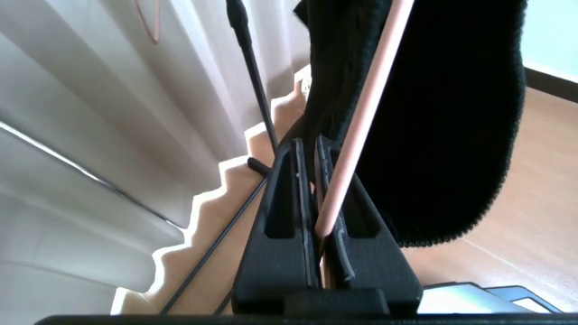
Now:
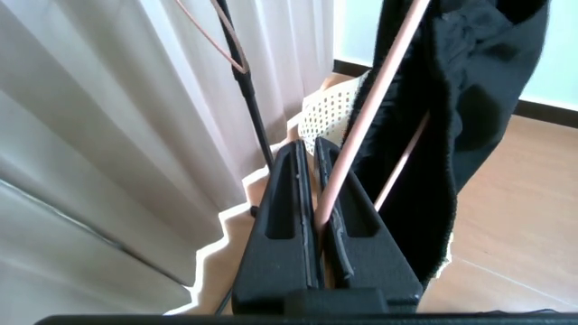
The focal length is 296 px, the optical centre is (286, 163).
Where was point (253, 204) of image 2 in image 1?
[252, 156]
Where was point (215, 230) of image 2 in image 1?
[214, 179]
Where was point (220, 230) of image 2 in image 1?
[219, 179]
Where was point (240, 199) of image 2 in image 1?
[241, 152]
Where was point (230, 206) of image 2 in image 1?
[231, 157]
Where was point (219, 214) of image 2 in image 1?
[220, 164]
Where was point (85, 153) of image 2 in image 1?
[78, 95]
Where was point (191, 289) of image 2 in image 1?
[184, 231]
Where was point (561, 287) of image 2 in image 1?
[540, 267]
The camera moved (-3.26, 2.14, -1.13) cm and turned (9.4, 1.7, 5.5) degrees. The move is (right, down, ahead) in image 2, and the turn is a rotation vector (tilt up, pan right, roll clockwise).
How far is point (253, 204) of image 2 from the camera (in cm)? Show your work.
Match in image 1: (252, 156)
Lens distortion: small
Without the rotation = (252, 156) rotated by (-9.4, -1.7, -5.5) degrees = (244, 209)
Parallax in x = 244 - 253 = -9 px, too small to triangulate
Estimated depth ≈ 130.7 cm
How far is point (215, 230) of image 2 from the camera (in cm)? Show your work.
Match in image 1: (214, 179)
Lens distortion: small
Without the rotation = (214, 179) rotated by (-9.4, -1.7, -5.5) degrees = (207, 236)
Parallax in x = 207 - 215 = -8 px, too small to triangulate
Estimated depth ≈ 117.0 cm
